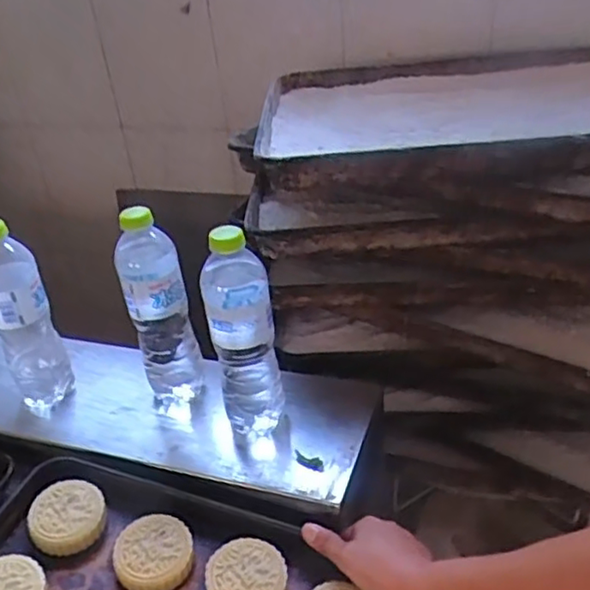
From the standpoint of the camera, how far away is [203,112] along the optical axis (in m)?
1.282

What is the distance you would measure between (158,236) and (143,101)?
730 mm

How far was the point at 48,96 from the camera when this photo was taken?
1.388 m

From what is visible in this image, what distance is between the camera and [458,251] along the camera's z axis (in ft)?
2.508

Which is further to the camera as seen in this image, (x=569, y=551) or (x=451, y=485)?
(x=451, y=485)

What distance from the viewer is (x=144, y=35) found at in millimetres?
1221

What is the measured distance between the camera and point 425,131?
81.1cm

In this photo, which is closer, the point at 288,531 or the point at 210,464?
the point at 288,531

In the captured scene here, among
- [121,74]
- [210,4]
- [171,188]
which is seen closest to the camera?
[210,4]

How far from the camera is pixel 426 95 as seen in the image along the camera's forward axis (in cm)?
96.8

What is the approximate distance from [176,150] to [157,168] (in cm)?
7.2

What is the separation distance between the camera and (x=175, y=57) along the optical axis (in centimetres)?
123.8

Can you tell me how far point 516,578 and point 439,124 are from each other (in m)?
0.567

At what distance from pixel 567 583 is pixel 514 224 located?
43.9cm

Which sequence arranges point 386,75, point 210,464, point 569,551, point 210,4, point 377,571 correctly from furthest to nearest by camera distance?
point 210,4 → point 386,75 → point 210,464 → point 377,571 → point 569,551

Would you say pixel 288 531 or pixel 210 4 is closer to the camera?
pixel 288 531

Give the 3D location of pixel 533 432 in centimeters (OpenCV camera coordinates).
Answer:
(32.4, 18.7, 87.4)

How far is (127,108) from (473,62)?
27.32 inches

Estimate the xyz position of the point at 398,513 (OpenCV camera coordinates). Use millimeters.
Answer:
(167, 352, 1039)

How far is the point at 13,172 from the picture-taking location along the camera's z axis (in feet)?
5.123

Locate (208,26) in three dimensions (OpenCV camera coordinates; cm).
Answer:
(-15.6, -48.6, 116.9)

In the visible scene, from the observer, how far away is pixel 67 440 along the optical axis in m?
0.722

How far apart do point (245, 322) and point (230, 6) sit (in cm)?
72.7
